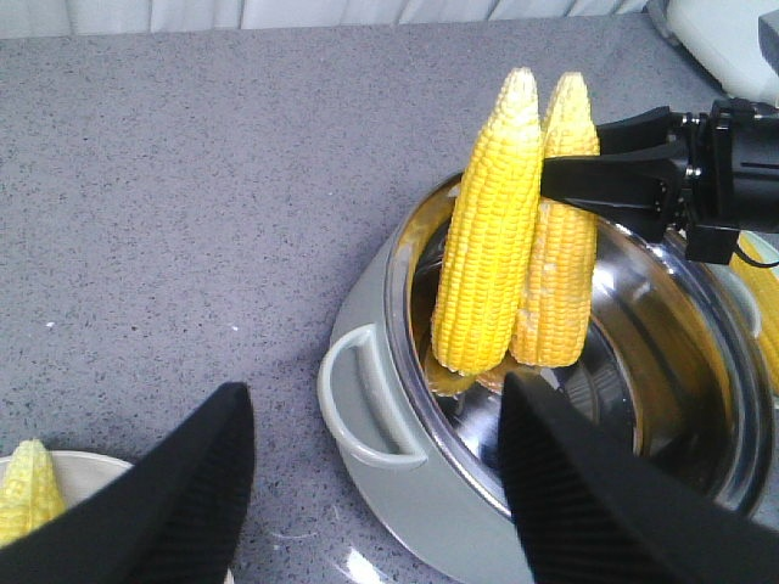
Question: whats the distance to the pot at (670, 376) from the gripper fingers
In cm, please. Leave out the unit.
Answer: 34.0

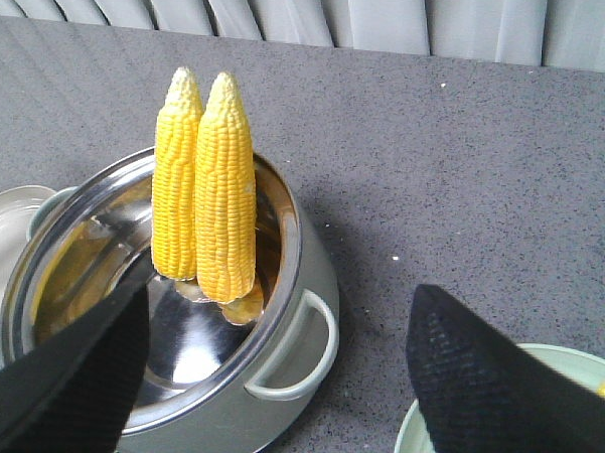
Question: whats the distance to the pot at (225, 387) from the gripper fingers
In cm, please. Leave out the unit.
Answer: 19.2

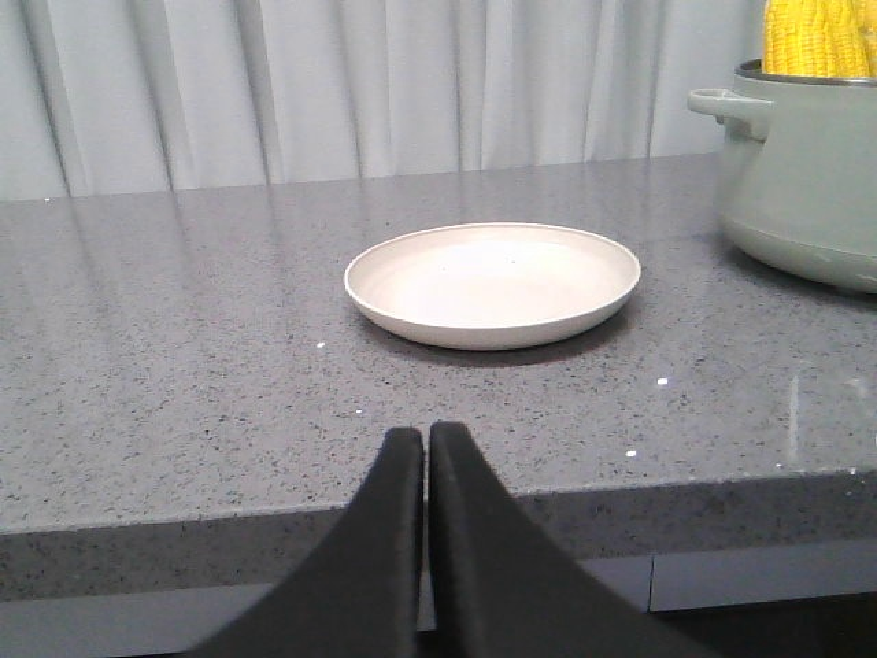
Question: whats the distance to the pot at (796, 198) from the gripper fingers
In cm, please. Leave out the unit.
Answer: 39.2

